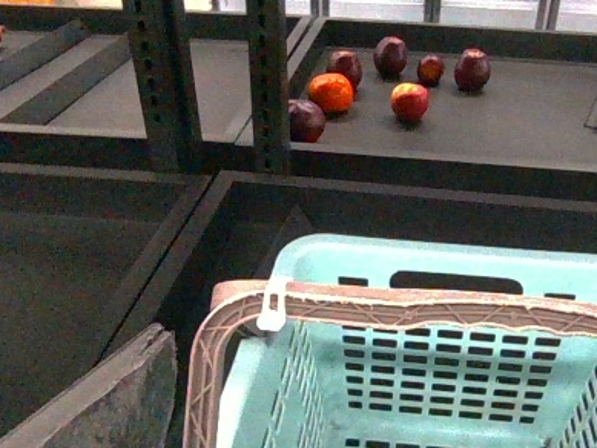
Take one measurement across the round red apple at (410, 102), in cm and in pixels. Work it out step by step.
Physical size ≈ 7.5 cm
Edge pixels: (410, 83), (410, 121)
Size in the image = 121 - 83 = 38 px
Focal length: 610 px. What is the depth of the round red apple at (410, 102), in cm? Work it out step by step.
Depth = focal length · physical size / size in the image = 610 · 7.5 / 38 = 120.4 cm
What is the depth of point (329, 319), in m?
0.272
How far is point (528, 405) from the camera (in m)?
0.547
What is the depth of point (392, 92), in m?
1.353
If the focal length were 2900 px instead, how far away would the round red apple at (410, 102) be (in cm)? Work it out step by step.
Depth = focal length · physical size / size in the image = 2900 · 7.5 / 38 = 572.4 cm
